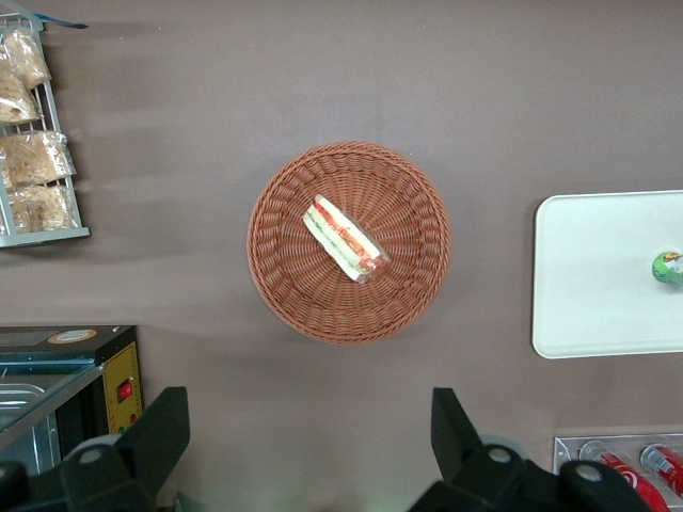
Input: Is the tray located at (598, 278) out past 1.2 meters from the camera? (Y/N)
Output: N
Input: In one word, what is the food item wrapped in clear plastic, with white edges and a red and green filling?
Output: Sandwich
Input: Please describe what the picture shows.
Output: A wrapped sandwich rests in a round wicker basket on a grey-brown surface, surrounded by a white tray, a rack of packaged bread, a black and yellow appliance, red cans and the dark jaws of a gripper.
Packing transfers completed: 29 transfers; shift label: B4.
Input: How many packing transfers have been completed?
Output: 29 transfers
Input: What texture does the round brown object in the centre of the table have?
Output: Woven wicker texture
